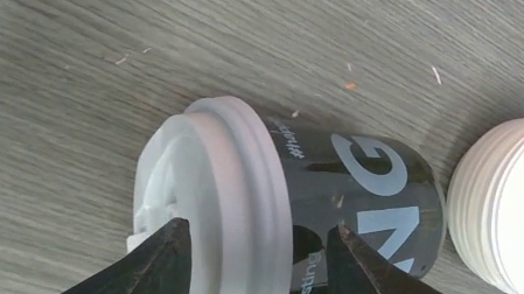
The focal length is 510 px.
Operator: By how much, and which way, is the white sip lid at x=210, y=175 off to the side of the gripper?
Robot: Best guess: 1.4cm left.
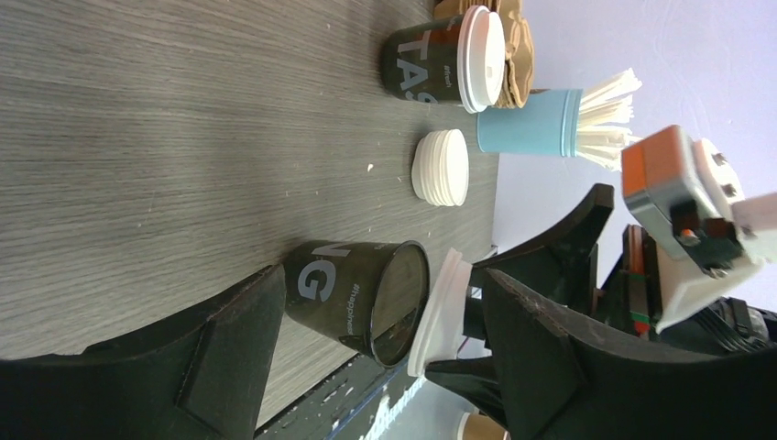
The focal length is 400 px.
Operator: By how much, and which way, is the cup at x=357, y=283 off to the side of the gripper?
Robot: Best guess: 1.7cm left.
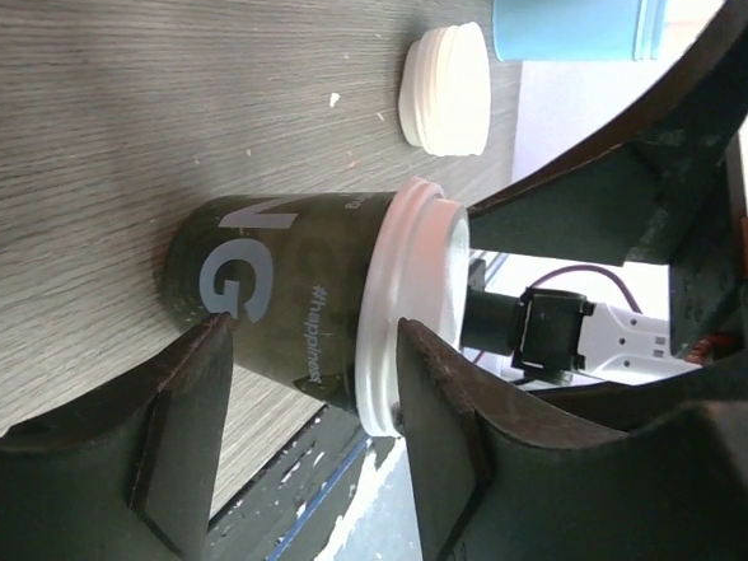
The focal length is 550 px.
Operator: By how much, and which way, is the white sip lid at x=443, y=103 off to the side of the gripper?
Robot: Best guess: 8.4cm right.
